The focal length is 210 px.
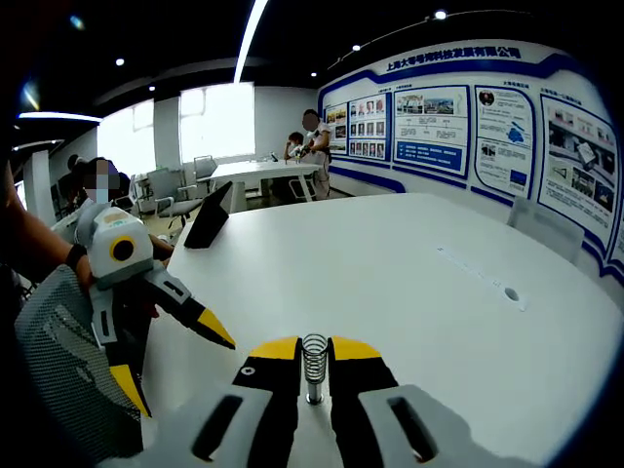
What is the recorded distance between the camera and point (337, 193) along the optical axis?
406.2cm

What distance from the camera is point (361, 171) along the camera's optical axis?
3306mm

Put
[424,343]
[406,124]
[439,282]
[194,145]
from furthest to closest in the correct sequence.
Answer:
[194,145] > [406,124] > [439,282] > [424,343]

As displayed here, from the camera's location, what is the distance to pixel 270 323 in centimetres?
25.1

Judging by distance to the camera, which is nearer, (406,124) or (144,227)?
(144,227)

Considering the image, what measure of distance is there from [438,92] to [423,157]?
2.899 ft

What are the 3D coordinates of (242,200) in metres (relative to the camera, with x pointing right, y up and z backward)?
(-0.884, 0.484, -2.317)

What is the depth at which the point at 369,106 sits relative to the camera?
2.693m

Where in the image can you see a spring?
(314,367)

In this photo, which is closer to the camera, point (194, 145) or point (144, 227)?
point (144, 227)

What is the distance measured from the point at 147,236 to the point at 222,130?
4393 millimetres

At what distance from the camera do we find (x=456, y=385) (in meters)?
0.144

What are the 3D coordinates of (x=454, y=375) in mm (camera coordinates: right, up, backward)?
(159, -155, -156)

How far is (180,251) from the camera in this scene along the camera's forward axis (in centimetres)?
42.6

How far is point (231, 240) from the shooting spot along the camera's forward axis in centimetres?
47.5

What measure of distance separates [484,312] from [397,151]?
9.054 ft

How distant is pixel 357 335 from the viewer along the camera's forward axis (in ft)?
0.758

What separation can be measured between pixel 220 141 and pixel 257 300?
4.345 metres
